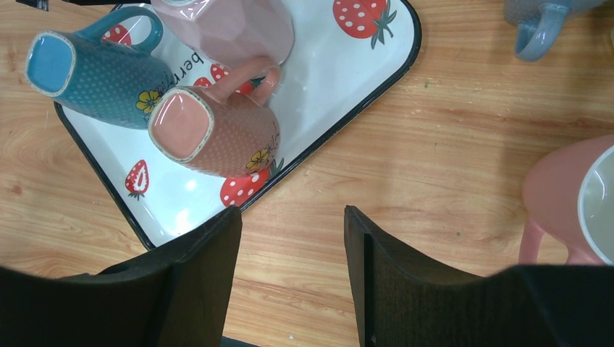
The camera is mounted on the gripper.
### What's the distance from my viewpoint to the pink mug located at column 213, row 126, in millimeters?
216mm

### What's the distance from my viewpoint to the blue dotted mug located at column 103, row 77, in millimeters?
261mm

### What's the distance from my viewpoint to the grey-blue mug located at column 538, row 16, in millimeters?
214mm

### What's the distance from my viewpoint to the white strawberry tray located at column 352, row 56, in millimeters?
290mm

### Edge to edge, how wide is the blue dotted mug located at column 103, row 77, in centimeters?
11.5cm

